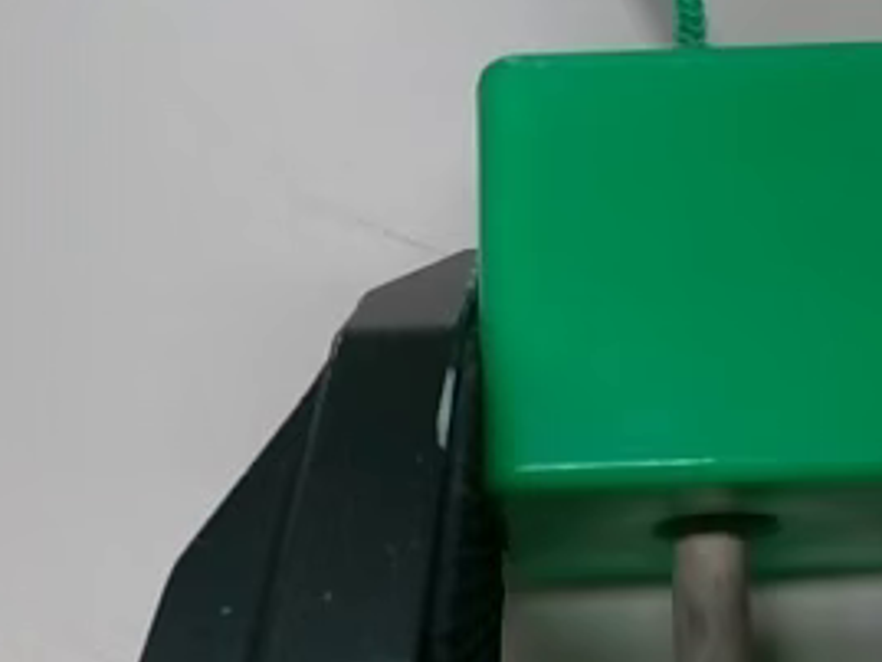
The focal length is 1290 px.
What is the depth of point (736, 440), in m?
0.072
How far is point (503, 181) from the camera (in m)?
0.081
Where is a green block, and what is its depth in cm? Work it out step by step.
Position in the image: (716, 312)
Edge pixels: (708, 51), (731, 509)
Apparent span = sqrt((731 - 708)**2 + (509 - 51)**2) = 459 px
Physical span ~ 2.9 cm
Depth = focal length * physical span / apparent span = 1290 * 2.9 / 459 = 8.2 cm
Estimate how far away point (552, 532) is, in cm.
8.1
